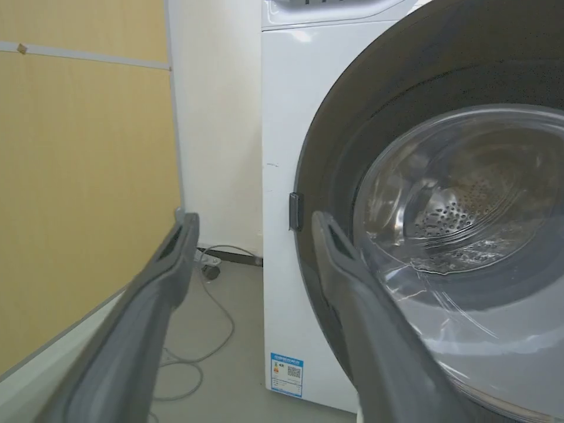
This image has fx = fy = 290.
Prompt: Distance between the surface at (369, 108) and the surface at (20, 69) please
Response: Approximately 71.2 centimeters.

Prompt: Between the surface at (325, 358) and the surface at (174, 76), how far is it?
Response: Roughly 100.5 centimeters.

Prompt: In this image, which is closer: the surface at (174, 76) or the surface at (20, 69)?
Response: The surface at (20, 69).

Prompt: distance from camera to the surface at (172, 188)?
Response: The camera is 109.4 centimeters from the surface at (172, 188).

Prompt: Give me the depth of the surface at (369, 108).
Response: Maybe 37.7 centimeters.

